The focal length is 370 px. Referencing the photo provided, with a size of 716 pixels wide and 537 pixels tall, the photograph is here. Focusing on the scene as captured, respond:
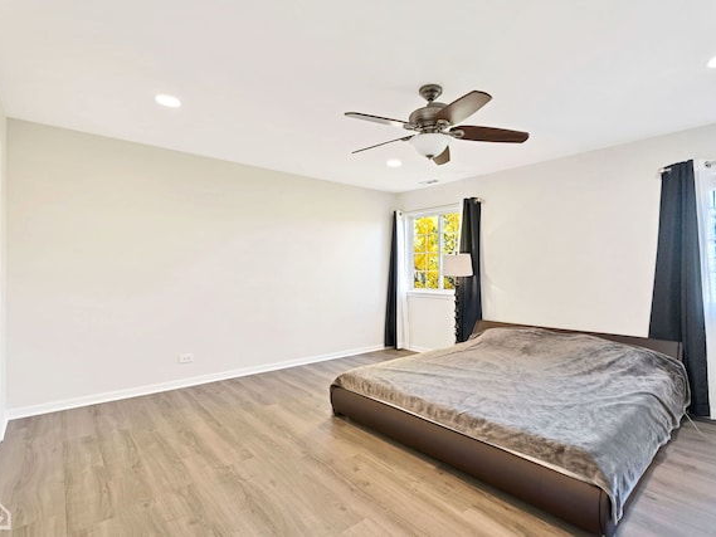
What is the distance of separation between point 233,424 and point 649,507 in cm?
293

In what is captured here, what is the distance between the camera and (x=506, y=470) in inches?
81.8

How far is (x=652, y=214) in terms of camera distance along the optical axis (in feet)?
11.3

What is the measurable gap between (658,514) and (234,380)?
3.96 m

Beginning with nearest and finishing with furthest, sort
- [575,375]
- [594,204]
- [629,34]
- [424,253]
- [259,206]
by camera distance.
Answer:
[629,34] → [575,375] → [594,204] → [259,206] → [424,253]

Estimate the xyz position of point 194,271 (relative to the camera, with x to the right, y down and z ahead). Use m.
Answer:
(-1.84, 0.03, 4.30)

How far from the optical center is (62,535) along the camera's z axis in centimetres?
191

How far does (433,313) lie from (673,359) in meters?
2.97

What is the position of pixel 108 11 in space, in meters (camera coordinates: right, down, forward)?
(-1.25, -1.29, 1.94)

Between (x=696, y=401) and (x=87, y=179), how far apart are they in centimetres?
595

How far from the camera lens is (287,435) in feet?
9.72

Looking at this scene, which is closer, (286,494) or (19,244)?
(286,494)

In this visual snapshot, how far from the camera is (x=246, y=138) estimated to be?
3.71 m

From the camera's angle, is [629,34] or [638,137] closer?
[629,34]

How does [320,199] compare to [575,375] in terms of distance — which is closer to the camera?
[575,375]

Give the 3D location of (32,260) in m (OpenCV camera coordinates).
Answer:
(-2.90, -0.07, 3.46)

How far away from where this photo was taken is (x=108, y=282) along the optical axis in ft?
12.5

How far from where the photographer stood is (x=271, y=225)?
4.88 metres

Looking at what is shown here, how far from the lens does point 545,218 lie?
14.0ft

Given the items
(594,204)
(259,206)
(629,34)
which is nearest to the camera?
(629,34)

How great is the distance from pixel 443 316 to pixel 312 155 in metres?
2.95

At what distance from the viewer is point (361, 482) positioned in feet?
7.58

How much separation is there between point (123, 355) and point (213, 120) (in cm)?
251
